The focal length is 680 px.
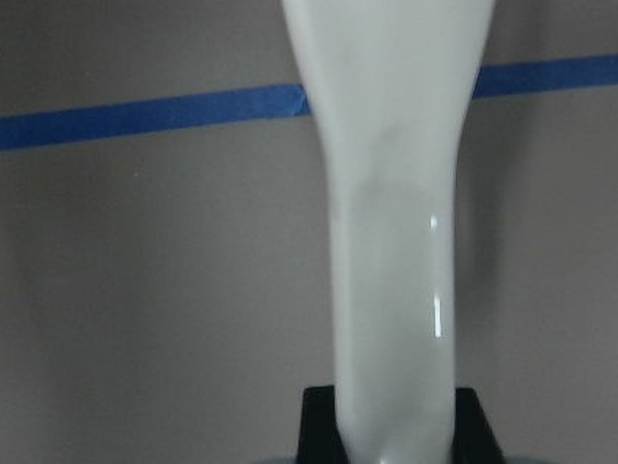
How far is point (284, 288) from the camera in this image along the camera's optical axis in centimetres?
21.9

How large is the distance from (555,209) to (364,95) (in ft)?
0.407

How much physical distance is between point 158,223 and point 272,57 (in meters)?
0.061

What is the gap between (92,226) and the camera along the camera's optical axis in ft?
0.669

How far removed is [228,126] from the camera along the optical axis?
7.59 inches

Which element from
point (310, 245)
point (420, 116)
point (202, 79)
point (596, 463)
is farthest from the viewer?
point (596, 463)

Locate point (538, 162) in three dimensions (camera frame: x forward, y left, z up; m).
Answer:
(0.206, -0.071, 0.021)

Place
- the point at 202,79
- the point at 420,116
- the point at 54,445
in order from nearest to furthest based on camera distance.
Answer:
the point at 420,116, the point at 202,79, the point at 54,445

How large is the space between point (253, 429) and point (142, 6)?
14.8cm

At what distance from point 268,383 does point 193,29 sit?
0.398 feet

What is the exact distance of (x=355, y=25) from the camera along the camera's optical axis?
11.0 cm

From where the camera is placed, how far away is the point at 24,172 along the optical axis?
19.4 centimetres

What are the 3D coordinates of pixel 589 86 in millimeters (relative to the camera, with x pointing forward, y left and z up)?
(196, -83, 43)

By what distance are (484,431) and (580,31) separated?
11.8 cm

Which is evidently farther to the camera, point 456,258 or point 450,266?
point 456,258

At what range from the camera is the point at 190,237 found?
0.208 metres

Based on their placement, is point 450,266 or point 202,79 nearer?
point 450,266

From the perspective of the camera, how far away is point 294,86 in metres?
0.189

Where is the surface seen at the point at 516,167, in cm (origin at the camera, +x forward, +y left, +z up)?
(20.6, -6.4, 2.0)

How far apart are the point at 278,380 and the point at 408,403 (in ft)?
0.387

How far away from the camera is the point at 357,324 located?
0.395ft

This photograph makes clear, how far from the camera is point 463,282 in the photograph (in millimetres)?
224

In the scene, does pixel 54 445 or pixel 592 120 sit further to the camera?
pixel 54 445
